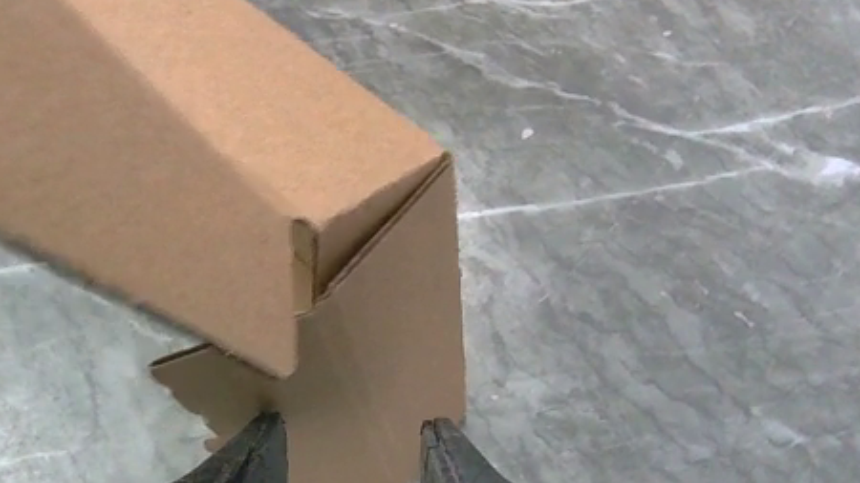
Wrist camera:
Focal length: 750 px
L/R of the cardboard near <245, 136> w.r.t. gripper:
left
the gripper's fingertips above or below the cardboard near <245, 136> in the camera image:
below
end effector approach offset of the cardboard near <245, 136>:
0.025 metres
